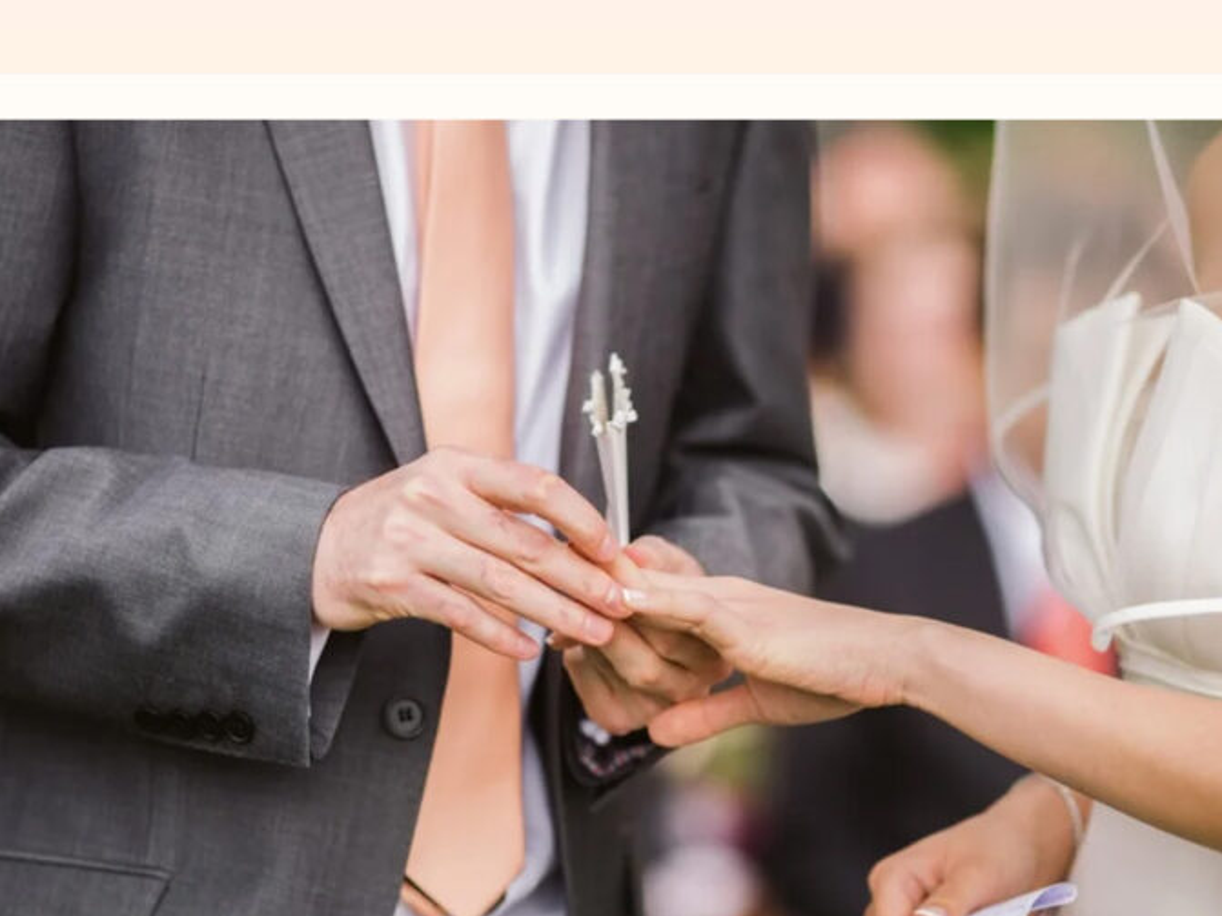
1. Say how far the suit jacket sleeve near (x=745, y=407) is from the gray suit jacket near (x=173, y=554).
About 412 mm
